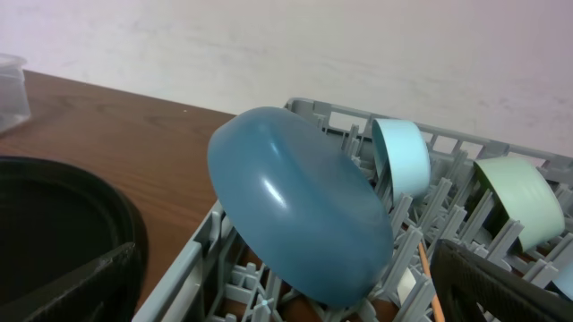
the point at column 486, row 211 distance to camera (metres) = 0.334
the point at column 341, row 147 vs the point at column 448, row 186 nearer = point at column 448, row 186
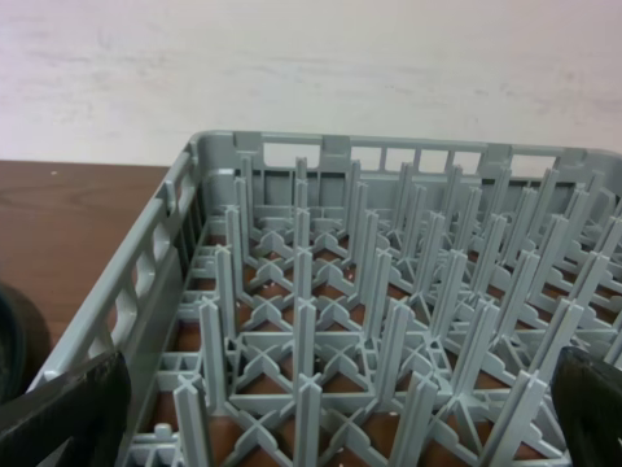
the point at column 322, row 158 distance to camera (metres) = 0.463
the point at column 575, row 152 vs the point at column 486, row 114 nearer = point at column 575, row 152
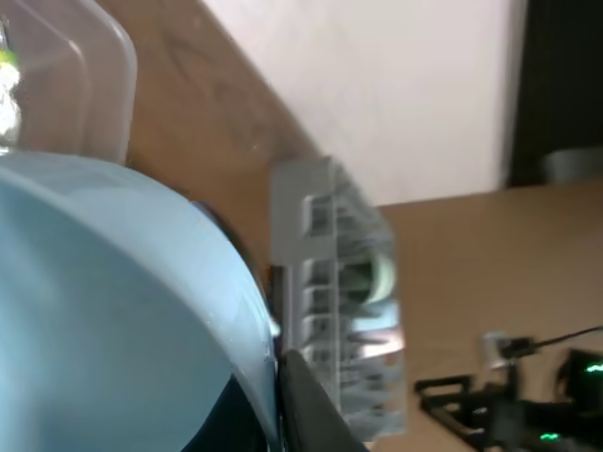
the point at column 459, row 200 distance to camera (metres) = 1.147
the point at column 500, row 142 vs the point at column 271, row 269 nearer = point at column 271, row 269
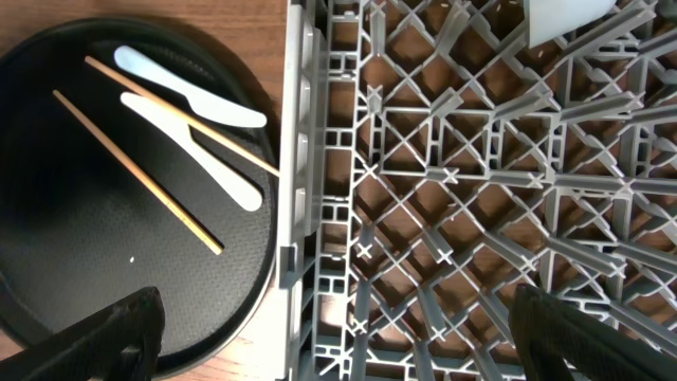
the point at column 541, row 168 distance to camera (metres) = 0.294
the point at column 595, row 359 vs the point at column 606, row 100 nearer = point at column 595, row 359
